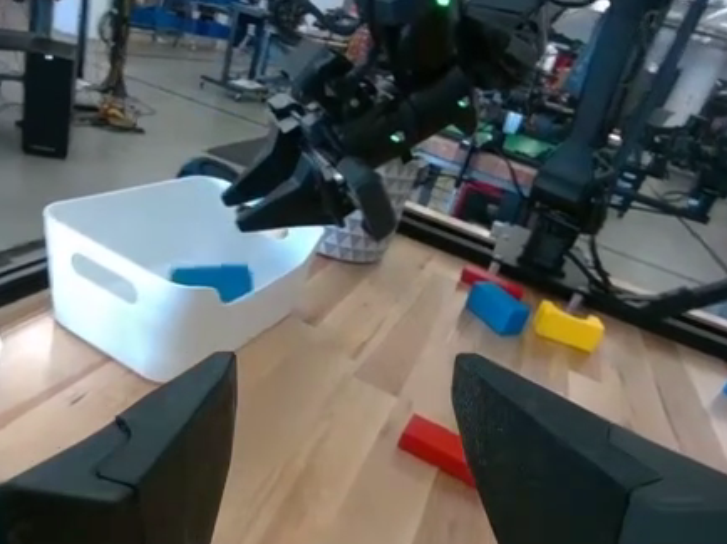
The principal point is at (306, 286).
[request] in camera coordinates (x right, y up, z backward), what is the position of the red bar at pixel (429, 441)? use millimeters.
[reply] (82, -103, -359)
